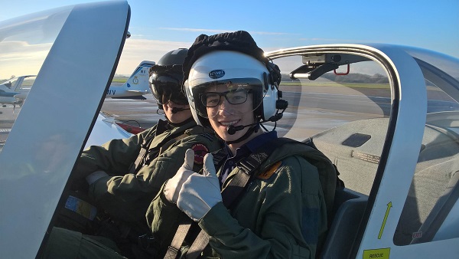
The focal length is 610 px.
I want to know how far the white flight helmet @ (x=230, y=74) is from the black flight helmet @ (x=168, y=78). 56 cm.
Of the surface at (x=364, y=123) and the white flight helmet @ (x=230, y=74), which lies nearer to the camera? The white flight helmet @ (x=230, y=74).
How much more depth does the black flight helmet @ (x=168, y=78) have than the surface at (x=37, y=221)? 83 cm.
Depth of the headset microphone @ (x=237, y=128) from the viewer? 166 cm.
